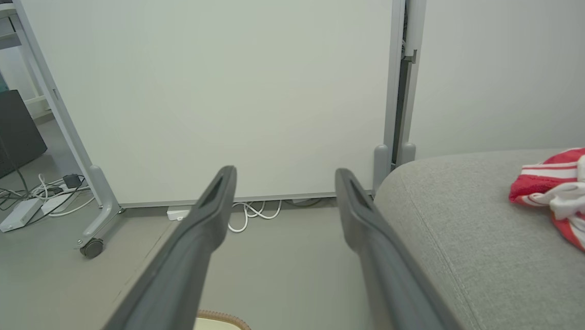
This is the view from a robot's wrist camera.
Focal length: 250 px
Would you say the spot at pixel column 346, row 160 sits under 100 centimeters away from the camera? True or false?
true
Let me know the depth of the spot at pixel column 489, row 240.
about 27.4 centimeters
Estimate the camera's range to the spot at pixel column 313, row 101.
about 71.8 centimeters
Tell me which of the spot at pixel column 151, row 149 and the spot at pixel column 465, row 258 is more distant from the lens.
the spot at pixel column 151, row 149
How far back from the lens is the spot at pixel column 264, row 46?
about 65.3 centimeters
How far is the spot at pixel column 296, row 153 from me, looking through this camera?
about 79.9 centimeters
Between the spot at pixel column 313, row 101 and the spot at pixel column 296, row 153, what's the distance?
about 17.1 centimeters
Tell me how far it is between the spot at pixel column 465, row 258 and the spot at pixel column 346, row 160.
about 54.8 centimeters
